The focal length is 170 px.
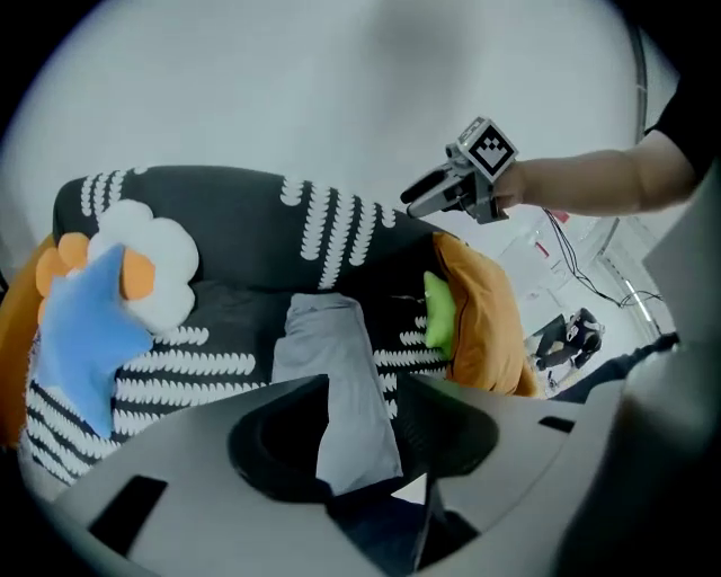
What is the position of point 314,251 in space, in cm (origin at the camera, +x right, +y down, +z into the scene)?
(-11.8, -10.2, 43.7)

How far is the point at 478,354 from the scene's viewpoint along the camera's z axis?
341 millimetres

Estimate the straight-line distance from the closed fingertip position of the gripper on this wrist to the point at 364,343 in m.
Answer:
0.349

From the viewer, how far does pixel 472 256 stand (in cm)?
48.7

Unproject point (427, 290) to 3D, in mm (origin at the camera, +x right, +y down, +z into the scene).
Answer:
(243, -1, 583)

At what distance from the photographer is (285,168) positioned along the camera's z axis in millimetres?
339

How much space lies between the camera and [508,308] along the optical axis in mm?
444

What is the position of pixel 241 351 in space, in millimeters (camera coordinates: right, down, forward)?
(-263, 136, 324)

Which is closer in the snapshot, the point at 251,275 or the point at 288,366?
the point at 288,366

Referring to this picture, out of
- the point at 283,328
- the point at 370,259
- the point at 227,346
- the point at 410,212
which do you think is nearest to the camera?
the point at 410,212

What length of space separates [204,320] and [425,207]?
0.514 metres

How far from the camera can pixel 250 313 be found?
38.9 centimetres

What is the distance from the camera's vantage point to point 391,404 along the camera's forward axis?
36.5cm

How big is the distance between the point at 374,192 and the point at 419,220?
192mm

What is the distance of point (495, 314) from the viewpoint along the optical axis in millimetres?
379

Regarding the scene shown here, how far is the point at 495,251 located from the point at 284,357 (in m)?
1.141

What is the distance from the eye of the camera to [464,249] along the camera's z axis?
497mm

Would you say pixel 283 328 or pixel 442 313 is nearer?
pixel 283 328

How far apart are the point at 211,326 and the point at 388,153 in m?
0.612

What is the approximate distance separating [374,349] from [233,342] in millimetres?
354

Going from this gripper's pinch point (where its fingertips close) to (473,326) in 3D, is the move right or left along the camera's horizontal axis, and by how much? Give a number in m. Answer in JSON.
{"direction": "right", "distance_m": 0.268}

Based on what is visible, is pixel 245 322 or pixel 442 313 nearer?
pixel 245 322

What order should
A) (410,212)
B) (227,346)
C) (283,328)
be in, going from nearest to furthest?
(410,212) → (227,346) → (283,328)

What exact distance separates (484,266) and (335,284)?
49.1 cm

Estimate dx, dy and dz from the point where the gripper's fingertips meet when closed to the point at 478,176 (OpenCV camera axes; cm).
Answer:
(15.6, -21.1, 7.1)

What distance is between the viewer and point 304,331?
40.0 centimetres

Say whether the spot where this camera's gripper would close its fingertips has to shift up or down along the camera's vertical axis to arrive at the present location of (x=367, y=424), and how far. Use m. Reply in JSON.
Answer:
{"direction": "down", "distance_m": 0.235}
